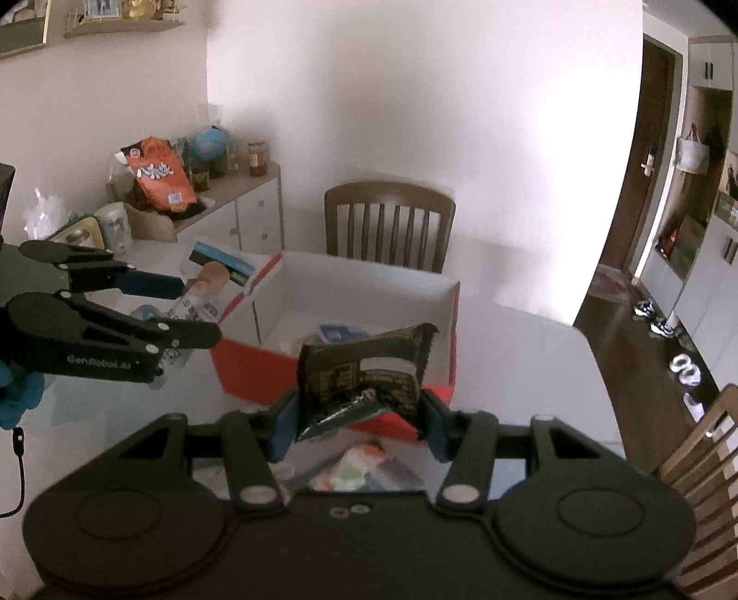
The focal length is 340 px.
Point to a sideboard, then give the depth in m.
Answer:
[230,208], 1.002 m

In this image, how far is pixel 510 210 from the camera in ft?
3.585

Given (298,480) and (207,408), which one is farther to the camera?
(207,408)

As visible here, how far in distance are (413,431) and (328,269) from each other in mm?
271

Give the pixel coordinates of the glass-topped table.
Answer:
(521,350)

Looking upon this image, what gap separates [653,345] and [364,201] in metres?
2.089

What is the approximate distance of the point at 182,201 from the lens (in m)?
0.797

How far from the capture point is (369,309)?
1.768ft

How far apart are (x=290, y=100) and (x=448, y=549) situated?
1.345 m

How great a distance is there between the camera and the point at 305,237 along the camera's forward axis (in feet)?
4.597

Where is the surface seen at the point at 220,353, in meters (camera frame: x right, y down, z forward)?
(-0.162, 0.044, 0.371)

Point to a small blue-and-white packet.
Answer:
[338,334]

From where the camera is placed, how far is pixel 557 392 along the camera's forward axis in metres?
0.442

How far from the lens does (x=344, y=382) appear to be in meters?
0.133

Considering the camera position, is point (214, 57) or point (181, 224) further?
point (214, 57)

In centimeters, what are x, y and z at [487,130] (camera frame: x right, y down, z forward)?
(41.3, -60.4, 95.8)

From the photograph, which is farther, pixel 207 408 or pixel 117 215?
pixel 117 215

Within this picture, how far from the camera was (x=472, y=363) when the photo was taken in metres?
0.491

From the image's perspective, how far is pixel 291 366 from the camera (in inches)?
13.61

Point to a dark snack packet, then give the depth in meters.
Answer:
[364,374], 0.133 meters

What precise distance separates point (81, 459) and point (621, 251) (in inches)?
132.15
